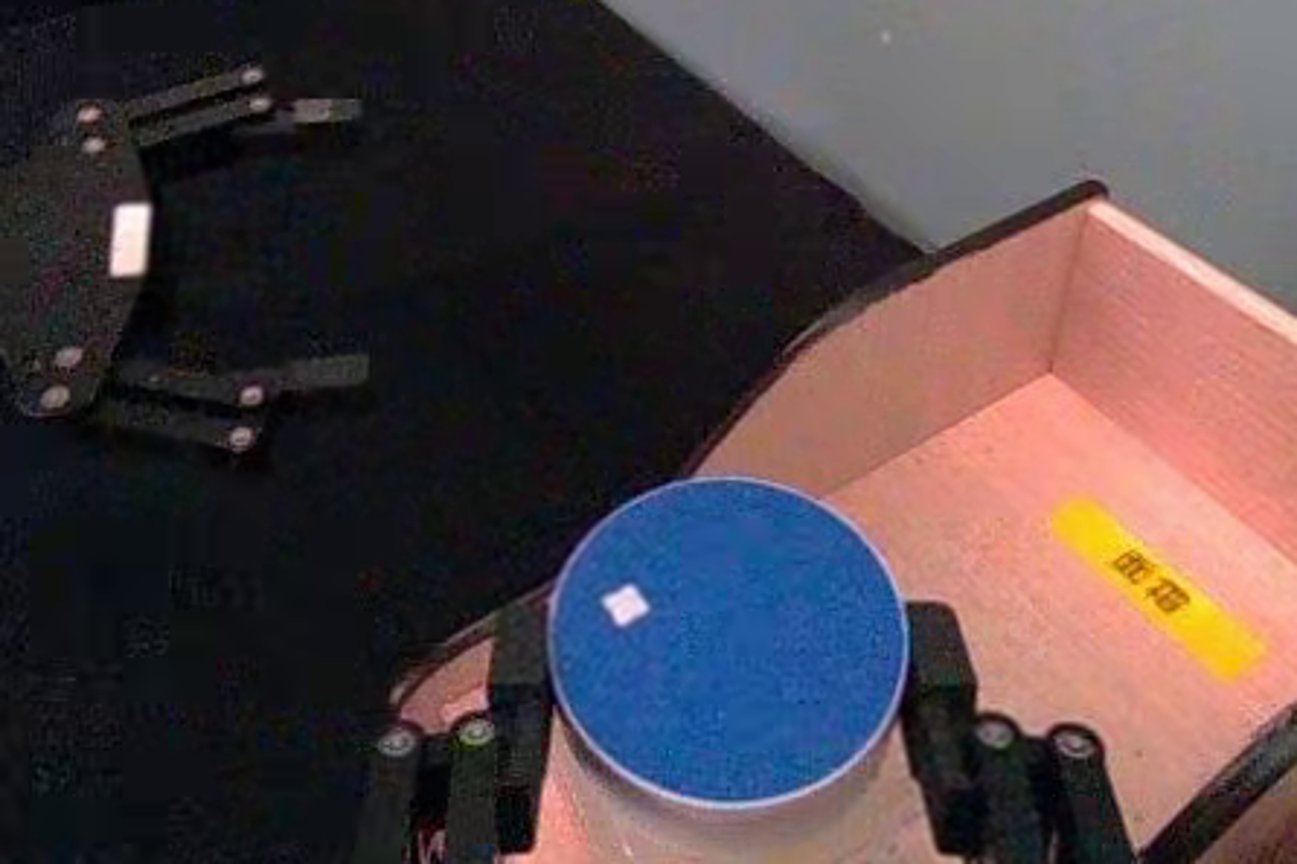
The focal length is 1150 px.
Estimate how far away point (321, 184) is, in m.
0.530
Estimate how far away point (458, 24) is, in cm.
64.8
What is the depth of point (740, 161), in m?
0.527
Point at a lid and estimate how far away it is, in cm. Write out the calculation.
Position in the image: (731, 638)
Endpoints: (548, 644), (908, 644)
Apparent size = 908 - 548 = 360 px
Actual size ~ 4.7 cm
Depth = focal length * actual size / apparent size = 1150 * 4.7 / 360 = 15.0 cm
